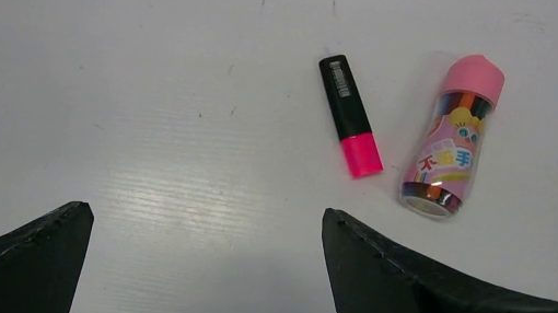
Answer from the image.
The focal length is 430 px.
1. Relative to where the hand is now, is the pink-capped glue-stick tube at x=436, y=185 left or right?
My answer: right.
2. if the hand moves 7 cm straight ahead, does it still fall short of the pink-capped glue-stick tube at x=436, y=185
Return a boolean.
true
